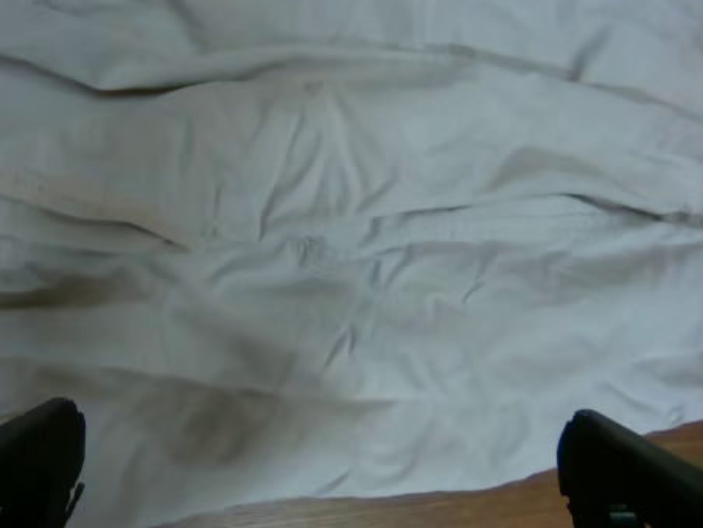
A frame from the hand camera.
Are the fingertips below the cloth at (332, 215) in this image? Yes.
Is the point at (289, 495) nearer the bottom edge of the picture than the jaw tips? Yes.
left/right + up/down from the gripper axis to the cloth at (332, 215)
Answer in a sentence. In the gripper frame, pointing the fingers straight at the cloth at (332, 215) calls for a shift of 0.004 meters to the right and 0.032 meters down.
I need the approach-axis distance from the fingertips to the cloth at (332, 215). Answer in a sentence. The cloth at (332, 215) lies ahead of the gripper tips, along the gripper axis, by 0.185 meters.
